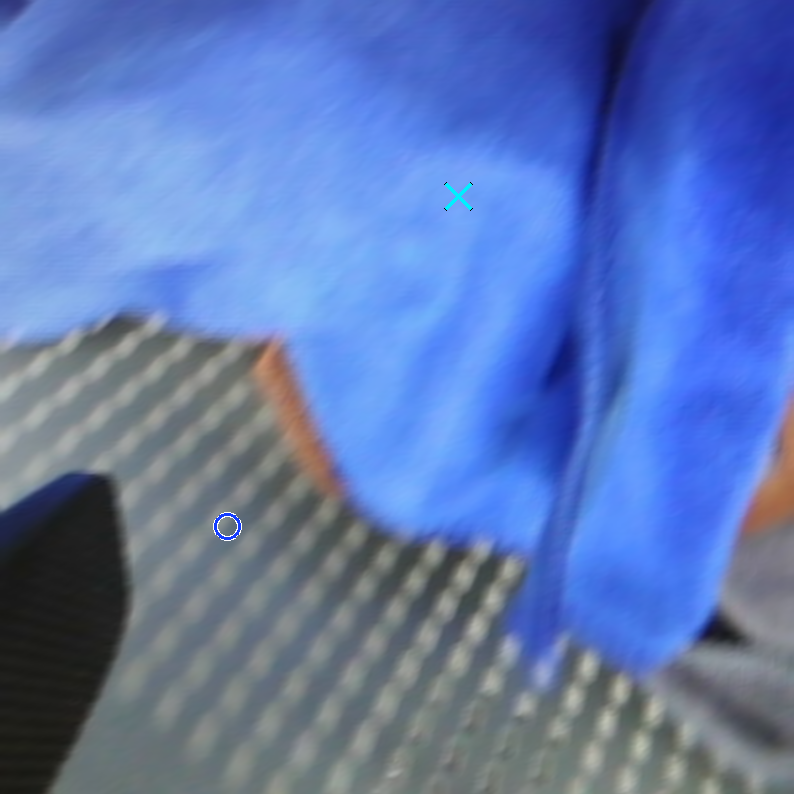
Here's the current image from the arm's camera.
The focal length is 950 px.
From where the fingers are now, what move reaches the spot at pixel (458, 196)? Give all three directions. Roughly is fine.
Travel 0.01 m left, 0.02 m up and 0.07 m forward.
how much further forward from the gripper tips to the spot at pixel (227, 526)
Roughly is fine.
Around 0.11 m forward.
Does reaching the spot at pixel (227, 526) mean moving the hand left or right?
The answer is left.
